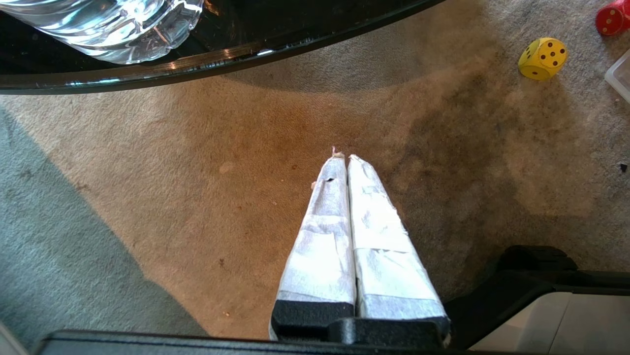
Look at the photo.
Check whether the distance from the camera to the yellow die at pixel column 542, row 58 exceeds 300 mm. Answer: yes
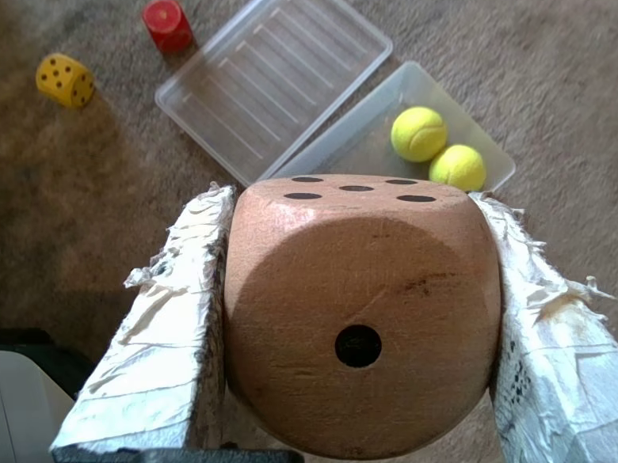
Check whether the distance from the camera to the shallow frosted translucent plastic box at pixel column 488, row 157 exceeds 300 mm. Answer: yes
